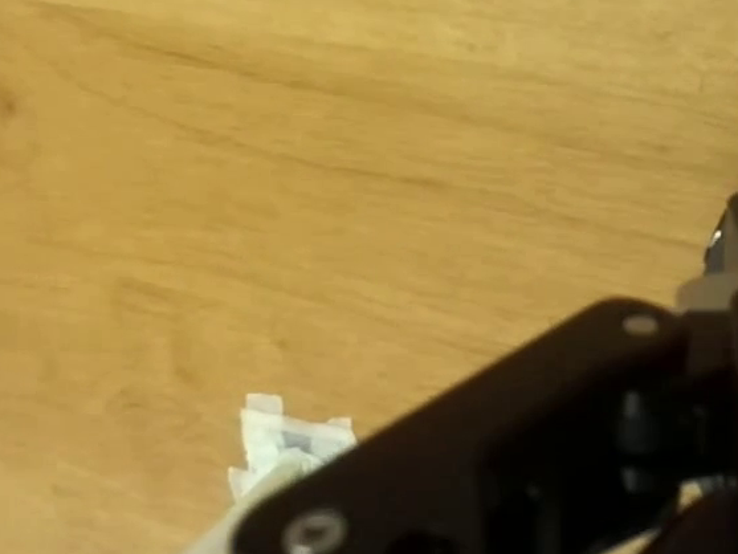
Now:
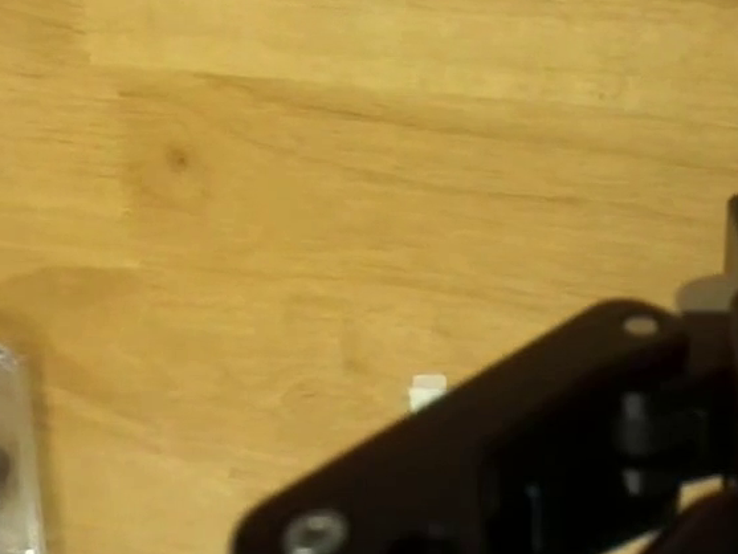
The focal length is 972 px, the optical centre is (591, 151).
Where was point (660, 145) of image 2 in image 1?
[541, 117]
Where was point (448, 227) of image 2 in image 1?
[289, 208]
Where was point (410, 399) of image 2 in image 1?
[241, 423]
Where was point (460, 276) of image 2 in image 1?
[302, 272]
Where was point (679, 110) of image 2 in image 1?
[566, 71]
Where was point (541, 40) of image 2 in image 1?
out of view
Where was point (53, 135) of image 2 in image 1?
out of view
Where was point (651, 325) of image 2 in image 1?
on the gripper
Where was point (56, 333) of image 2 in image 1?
out of view
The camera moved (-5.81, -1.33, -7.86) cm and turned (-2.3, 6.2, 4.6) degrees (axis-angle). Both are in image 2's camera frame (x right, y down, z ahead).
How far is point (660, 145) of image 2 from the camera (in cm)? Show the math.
Match in image 1: (541, 117)
Lens distortion: small
Corrected for the turn = (541, 117) rotated by (2.3, -6.2, -4.6) degrees = (430, 86)
Parallax in x = 430 − 660 = -230 px
Pixels from centre = 430 − 591 = -161 px
Depth = (focal length × move right − pixels from centre × move ahead) ÷ parallax = (972 × (-5.81) − (-161) × (-7.86)) ÷ (-230) = (-5647.32 − 1265.46) ÷ (-230) = -6912.78 ÷ (-230) = 30.1 cm
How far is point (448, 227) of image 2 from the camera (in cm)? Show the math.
Match in image 1: (289, 208)
Lens distortion: small
Corrected for the turn = (289, 208) rotated by (2.3, -6.2, -4.6) degrees = (174, 200)
Parallax in x = 174 − 448 = -274 px
Pixels from centre = 174 − 591 = -417 px
Depth = (focal length × move right − pixels from centre × move ahead) ÷ parallax = (972 × (-5.81) − (-417) × (-7.86)) ÷ (-274) = (-5647.32 − 3277.62) ÷ (-274) = -8924.94 ÷ (-274) = 32.6 cm
